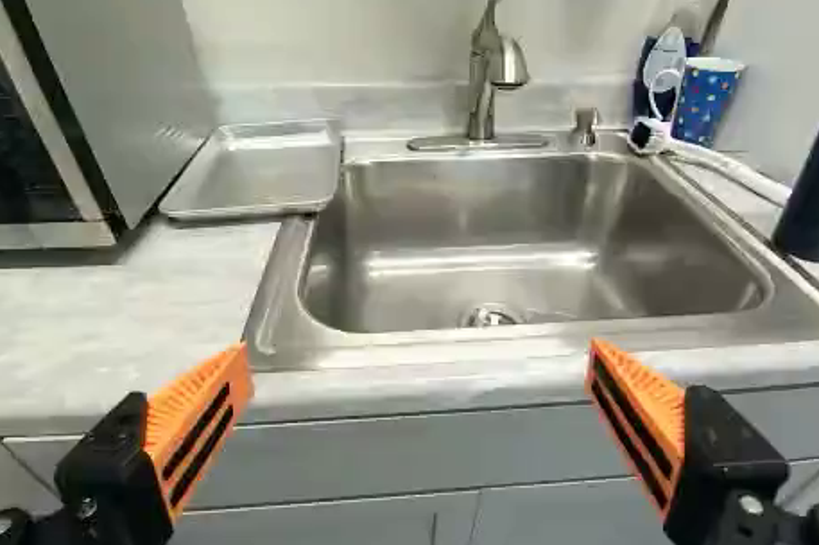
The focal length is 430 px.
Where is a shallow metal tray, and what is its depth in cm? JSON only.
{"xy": [255, 171], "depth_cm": 68.8}
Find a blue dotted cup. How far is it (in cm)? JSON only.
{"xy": [705, 99], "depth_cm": 69.2}
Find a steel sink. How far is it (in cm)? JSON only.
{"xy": [533, 248], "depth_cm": 82.9}
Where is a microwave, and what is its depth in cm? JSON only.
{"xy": [76, 76], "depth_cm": 41.8}
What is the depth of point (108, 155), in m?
0.468
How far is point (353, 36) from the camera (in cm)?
76.3
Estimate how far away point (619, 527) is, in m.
0.603
